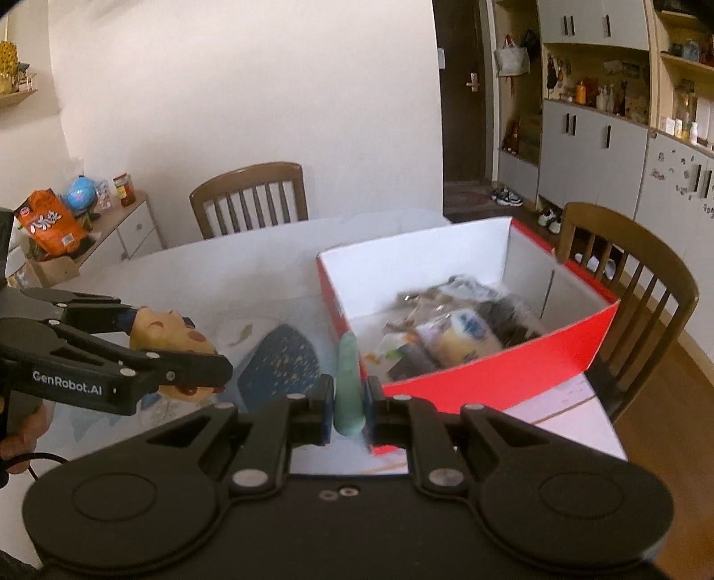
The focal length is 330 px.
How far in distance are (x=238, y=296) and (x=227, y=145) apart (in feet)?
3.024

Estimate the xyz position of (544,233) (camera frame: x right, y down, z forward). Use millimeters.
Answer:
(1449, -531, 2132)

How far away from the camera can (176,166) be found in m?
1.148

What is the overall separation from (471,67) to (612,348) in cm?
276.9

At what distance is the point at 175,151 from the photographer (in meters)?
1.113

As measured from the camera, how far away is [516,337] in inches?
13.59

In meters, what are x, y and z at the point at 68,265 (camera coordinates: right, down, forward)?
(-0.801, -0.112, 0.695)

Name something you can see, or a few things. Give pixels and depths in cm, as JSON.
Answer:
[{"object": "pale green stick", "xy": [346, 379], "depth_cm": 13.6}, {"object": "white table", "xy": [251, 276], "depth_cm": 57.4}, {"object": "red box", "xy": [513, 375], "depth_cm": 26.2}]

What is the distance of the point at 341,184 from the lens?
132.4cm

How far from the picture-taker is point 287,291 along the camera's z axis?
52.5 centimetres

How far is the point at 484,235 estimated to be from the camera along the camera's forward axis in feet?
1.392

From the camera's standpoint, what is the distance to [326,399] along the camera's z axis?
10.7cm

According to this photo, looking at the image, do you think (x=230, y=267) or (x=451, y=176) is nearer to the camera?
(x=230, y=267)

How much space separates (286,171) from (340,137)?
257 millimetres

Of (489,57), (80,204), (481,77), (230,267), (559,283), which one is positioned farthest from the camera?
(481,77)

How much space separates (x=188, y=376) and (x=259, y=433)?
3.57 inches

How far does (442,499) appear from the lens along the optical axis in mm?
50

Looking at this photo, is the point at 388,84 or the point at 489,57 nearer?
the point at 388,84
